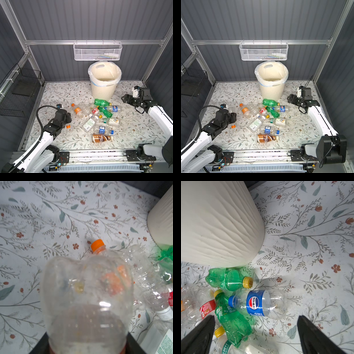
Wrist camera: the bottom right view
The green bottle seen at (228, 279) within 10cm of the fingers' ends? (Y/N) N.
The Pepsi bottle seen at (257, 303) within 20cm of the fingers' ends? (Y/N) Y.
